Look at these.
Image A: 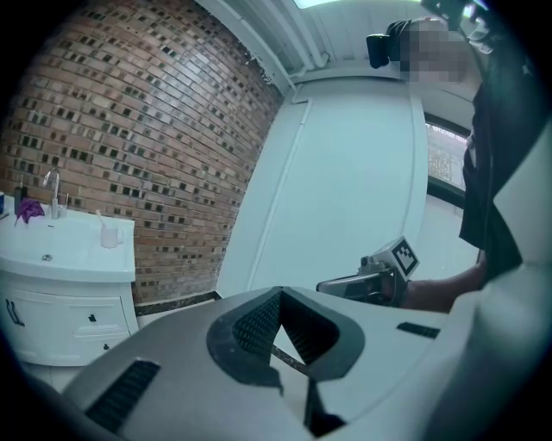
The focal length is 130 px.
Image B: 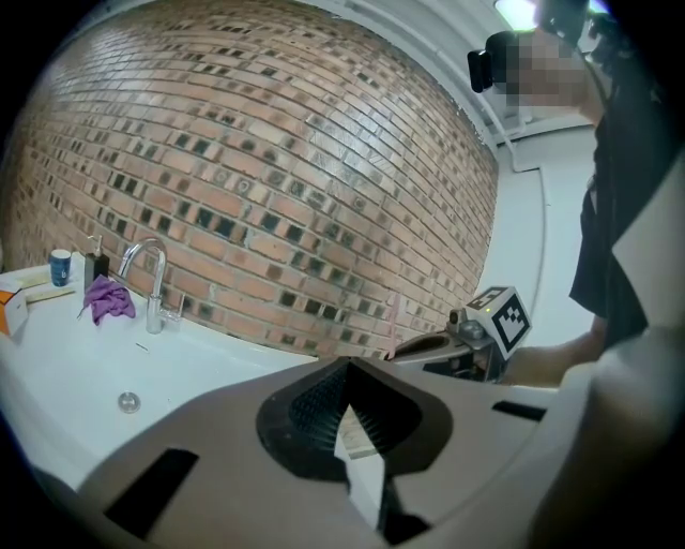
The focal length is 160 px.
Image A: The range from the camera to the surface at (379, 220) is 67.3 cm.
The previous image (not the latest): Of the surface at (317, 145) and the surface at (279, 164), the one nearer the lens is the surface at (317, 145).
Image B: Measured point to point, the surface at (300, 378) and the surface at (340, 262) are 44.5 cm apart.
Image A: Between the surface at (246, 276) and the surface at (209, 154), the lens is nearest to the surface at (209, 154).
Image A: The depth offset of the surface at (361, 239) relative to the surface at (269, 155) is -46.5 cm.
